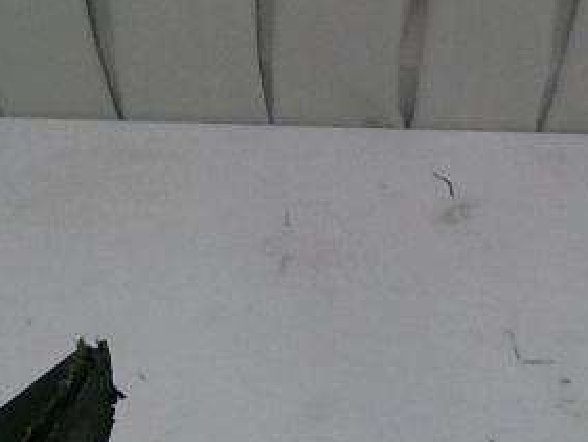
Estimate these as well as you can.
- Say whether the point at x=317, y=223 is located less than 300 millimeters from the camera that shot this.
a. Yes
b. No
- b
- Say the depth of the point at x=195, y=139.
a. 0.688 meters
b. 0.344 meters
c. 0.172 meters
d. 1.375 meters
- a
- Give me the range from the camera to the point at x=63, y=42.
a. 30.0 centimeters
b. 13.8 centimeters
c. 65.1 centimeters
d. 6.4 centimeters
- c
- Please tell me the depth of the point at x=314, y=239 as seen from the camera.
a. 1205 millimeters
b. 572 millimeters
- b
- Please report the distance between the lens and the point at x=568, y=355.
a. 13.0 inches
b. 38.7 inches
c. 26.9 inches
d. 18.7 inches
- d
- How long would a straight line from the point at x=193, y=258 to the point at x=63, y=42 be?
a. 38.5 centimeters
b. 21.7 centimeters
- b
